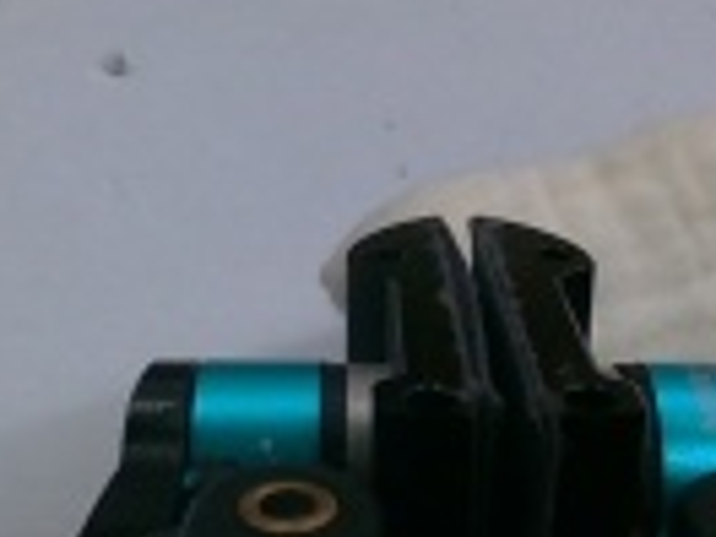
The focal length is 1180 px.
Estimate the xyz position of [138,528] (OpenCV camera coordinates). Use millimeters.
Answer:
(-15, 17, 78)

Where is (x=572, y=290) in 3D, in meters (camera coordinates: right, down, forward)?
(0.018, 0.002, 0.099)

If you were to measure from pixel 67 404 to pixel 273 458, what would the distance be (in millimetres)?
104

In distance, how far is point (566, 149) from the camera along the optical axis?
24.5 cm

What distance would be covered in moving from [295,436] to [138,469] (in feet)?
0.04

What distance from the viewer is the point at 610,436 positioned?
0.259ft

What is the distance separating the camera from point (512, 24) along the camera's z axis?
0.27 meters

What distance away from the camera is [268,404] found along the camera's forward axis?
85mm

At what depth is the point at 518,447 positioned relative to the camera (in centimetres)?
8.3

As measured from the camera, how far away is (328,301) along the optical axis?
0.20 metres

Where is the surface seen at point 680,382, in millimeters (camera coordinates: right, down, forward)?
(23, 8, 86)

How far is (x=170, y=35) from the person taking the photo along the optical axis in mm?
237

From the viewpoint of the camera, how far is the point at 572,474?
0.08m

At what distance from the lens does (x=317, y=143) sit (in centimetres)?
22.8
